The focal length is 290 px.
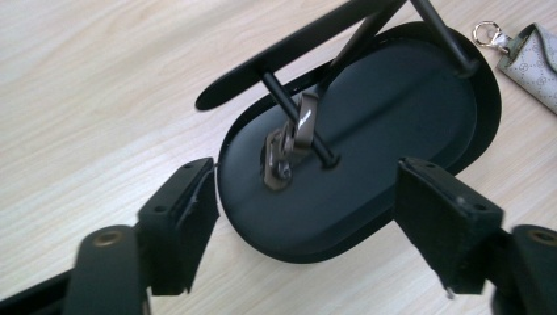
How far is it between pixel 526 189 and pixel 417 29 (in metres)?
0.206

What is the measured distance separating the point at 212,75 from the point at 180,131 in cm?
6.3

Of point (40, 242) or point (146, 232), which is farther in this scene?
point (40, 242)

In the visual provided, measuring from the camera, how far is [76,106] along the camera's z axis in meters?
0.260

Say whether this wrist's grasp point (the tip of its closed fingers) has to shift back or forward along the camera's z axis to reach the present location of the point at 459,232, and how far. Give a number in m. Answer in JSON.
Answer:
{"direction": "back", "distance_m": 0.044}

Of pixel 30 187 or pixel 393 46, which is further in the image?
pixel 393 46

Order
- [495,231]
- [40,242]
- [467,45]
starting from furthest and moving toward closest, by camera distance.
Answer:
[467,45] > [40,242] > [495,231]

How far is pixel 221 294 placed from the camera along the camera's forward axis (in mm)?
254

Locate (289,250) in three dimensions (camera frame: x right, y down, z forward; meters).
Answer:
(0.010, 0.085, 0.263)

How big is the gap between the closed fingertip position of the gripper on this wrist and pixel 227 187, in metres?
0.162

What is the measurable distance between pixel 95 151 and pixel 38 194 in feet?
0.192

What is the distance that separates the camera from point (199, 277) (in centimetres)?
25.3

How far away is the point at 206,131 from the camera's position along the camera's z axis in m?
0.271

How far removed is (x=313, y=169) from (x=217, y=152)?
0.093m

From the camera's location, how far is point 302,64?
29.1 centimetres

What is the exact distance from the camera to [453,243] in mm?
71

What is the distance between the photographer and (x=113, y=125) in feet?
0.858

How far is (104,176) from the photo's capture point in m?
0.255

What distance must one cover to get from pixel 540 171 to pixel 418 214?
0.326 m

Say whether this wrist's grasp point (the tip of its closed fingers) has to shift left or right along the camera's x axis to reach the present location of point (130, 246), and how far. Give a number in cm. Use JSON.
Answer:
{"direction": "left", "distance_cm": 4.2}

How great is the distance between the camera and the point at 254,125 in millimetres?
273

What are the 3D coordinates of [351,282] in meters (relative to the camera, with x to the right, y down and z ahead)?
(0.069, 0.118, 0.268)

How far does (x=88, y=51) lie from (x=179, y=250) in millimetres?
281

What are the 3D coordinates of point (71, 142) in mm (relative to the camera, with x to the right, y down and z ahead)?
(-187, -14, 256)

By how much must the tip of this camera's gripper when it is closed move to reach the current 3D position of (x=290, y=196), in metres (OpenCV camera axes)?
(0.002, 0.029, 0.156)

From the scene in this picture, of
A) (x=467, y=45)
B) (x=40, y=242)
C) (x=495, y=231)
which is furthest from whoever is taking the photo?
(x=467, y=45)

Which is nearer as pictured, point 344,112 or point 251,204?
point 251,204
